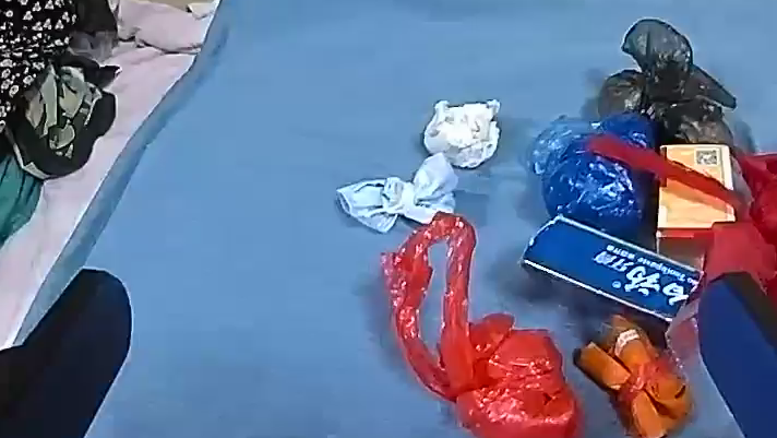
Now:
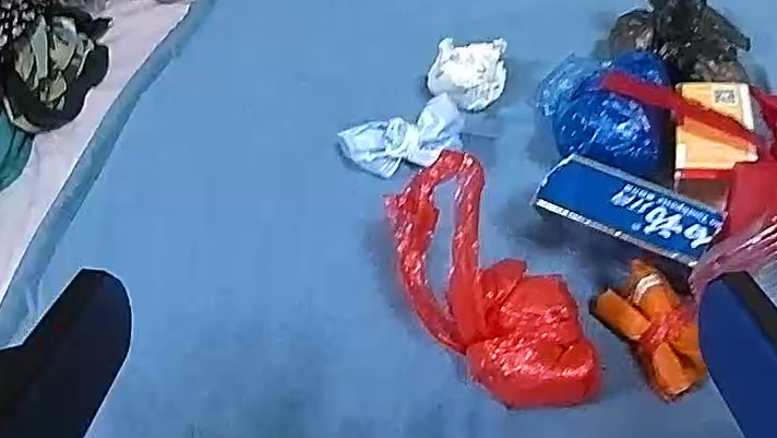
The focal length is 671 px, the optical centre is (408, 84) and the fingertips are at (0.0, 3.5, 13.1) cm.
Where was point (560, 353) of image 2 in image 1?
[543, 402]
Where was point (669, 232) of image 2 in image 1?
[648, 289]
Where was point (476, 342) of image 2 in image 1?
[465, 391]
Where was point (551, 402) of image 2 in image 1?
out of view
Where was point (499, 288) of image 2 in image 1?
[487, 341]
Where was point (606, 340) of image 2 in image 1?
[588, 390]
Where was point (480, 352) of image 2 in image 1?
[469, 401]
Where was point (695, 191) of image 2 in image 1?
[674, 251]
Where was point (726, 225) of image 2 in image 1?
[702, 283]
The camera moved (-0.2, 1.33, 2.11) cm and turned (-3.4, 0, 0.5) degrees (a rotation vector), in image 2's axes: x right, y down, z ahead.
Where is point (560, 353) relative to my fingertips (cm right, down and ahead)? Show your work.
In image 1: (543, 402)
Lens distortion: too large to triangulate
Depth by eye ≈ 27.1 cm
Right of the camera ≈ 6.6 cm
Down from the camera ≈ 11.8 cm
From the fingertips = (right, down, depth) - fingertips = (6.6, 11.8, 27.1) - (0.0, 3.5, 13.1) = (6.6, 8.3, 14.0) cm
If I closed now, would that point be between the fingertips? no
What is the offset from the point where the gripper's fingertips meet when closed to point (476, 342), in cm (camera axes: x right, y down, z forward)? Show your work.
In image 1: (465, 391)
Lens distortion: too large to triangulate
Depth by eye ≈ 28.5 cm
Right of the camera ≈ 3.0 cm
Down from the camera ≈ 11.6 cm
From the fingertips = (right, down, depth) - fingertips = (3.0, 11.6, 28.5) - (0.0, 3.5, 13.1) = (3.0, 8.1, 15.4) cm
If I closed now, would that point be between the fingertips? no
